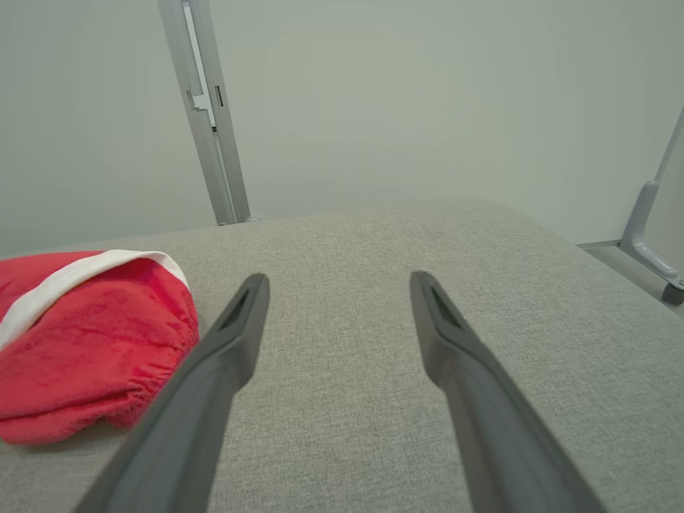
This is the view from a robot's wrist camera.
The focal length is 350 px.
Now find how far the spot at (422, 462) is from the spot at (555, 60).
(A) 79.3 cm
(B) 56.5 cm
(C) 40.3 cm
A
What's the z-distance of the spot at (375, 328) from the camera?
(A) 84.8 cm
(B) 47.5 cm
(C) 26.6 cm
(D) 14.9 cm
C
what depth is the spot at (417, 414) at
(A) 20.6 cm
(B) 3.5 cm
(C) 6.3 cm
(D) 11.4 cm
A
Let me know the depth of the spot at (422, 462).
(A) 55.7 cm
(B) 10.6 cm
(C) 18.4 cm
(D) 32.0 cm
C
Would you say the spot at (372, 105) sits under 100 cm away from the camera?
(A) Yes
(B) No
A
